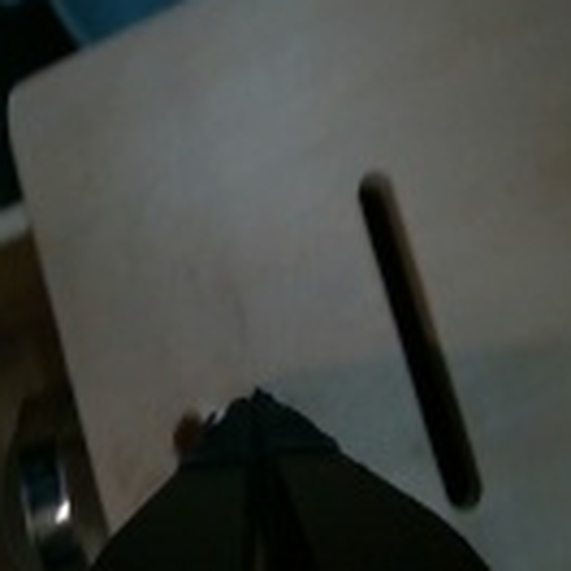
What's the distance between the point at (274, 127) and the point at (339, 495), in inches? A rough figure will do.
3 in
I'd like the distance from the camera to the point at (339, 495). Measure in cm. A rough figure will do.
10 cm
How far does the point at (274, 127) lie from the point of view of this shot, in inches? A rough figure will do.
6 in
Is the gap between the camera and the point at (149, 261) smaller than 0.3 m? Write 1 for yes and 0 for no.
1
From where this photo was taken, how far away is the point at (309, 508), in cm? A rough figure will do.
10 cm
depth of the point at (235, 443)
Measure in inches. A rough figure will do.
5 in
